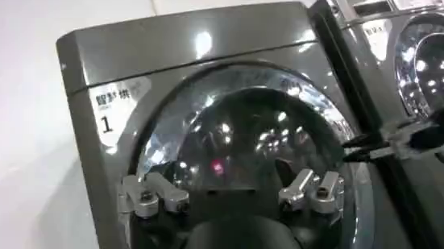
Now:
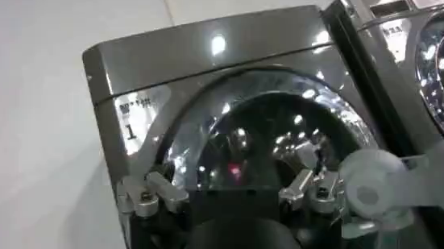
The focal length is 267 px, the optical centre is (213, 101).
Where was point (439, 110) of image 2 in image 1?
[416, 111]
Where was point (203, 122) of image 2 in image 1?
[184, 116]
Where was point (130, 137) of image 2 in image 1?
[106, 130]
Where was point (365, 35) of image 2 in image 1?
[348, 34]
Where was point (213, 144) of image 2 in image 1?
[195, 139]
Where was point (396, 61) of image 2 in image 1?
[378, 61]
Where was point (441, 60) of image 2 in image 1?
[419, 62]
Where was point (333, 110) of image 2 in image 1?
[316, 109]
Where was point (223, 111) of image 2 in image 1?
[205, 105]
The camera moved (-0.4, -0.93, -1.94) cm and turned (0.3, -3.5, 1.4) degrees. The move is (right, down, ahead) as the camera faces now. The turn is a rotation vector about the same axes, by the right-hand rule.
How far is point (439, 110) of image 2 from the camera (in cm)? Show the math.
Same point in image 1: (416, 111)
Lens distortion: small
With the camera's turn undone = (416, 111) rotated by (-0.3, 3.5, -1.4) degrees = (443, 108)
Disparity in x = 443 - 439 = 4 px, too small to triangulate
Depth ~ 74.9 cm
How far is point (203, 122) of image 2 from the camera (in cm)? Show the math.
Same point in image 1: (184, 116)
Lens distortion: small
With the camera's turn undone = (184, 116) rotated by (-0.3, 3.5, -1.4) degrees = (201, 118)
Disparity in y = 118 - 122 = -4 px, too small to triangulate
Depth ~ 55.7 cm
